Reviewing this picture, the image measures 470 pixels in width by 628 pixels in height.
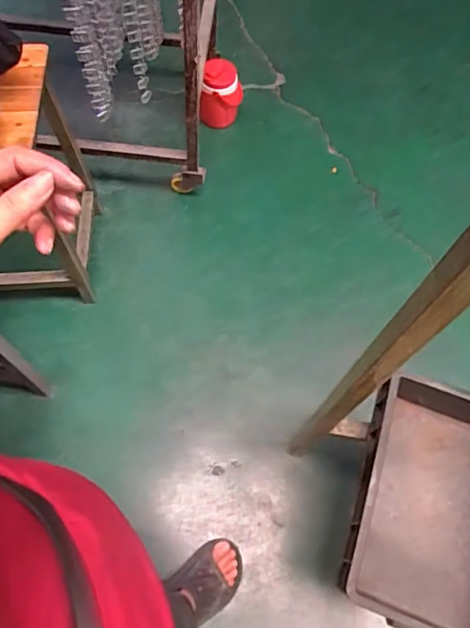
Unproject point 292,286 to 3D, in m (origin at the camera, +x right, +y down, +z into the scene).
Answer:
(0.160, -0.081, 1.452)

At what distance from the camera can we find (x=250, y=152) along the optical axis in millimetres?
1623

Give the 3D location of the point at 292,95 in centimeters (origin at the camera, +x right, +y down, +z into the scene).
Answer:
(20.5, -77.0, 173.4)

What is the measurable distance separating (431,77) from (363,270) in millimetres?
940

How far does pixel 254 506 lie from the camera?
1.252 metres

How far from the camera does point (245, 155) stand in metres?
1.619

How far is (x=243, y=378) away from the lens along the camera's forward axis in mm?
1345

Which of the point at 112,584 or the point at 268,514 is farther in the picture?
the point at 268,514

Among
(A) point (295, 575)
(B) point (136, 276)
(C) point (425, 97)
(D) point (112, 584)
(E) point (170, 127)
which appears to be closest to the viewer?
(D) point (112, 584)

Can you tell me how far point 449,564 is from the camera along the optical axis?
90.6 centimetres

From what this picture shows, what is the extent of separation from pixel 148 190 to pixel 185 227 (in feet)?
0.568

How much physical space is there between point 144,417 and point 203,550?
0.971 feet

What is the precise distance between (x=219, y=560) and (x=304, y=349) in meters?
0.509

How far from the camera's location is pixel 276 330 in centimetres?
141.2

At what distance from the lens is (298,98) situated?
68.23 inches

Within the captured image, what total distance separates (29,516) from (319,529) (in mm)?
1039

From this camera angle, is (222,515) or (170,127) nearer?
(222,515)

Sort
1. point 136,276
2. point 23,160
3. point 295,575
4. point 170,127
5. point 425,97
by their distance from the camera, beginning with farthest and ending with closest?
point 425,97 > point 170,127 > point 136,276 > point 295,575 > point 23,160

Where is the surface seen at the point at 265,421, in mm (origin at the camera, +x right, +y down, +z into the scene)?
(73, 244, 1301)

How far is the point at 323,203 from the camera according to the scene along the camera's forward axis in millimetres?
1558

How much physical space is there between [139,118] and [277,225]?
0.595 metres

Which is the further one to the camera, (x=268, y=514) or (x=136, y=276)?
(x=136, y=276)

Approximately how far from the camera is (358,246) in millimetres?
1488
